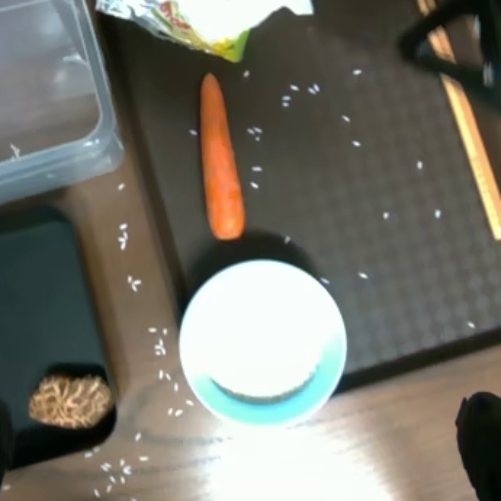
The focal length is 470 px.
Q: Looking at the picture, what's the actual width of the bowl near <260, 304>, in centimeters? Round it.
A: 12cm
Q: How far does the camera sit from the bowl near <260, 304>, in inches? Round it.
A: 14in
